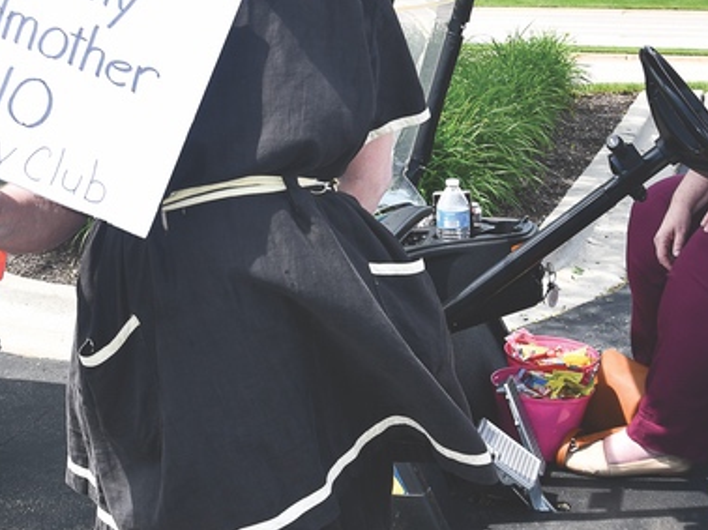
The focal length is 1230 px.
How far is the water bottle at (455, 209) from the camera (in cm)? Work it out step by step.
Endpoints: (453, 178), (453, 239)
Real span ≈ 13.8 cm
Span in pixels = 239 - 178 = 61 px
Distance = focal length · real span / span in pixels = 1230 · 13.8 / 61 = 278.3 cm
